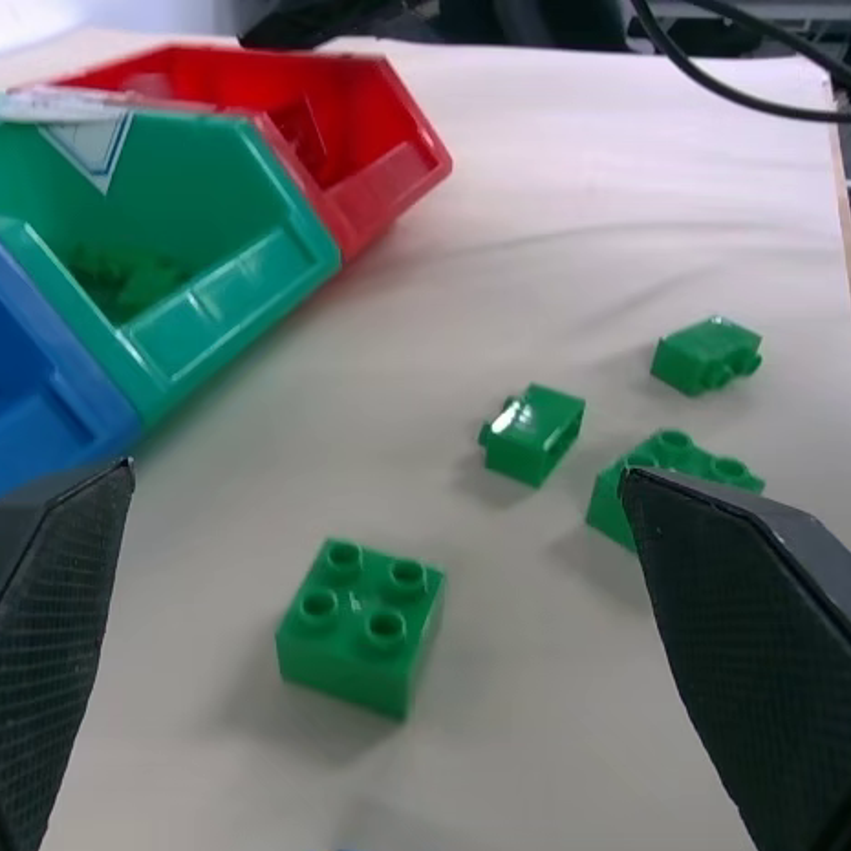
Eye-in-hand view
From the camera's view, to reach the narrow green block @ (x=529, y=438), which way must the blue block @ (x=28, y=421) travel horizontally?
Right

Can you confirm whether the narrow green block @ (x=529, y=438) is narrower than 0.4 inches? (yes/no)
No

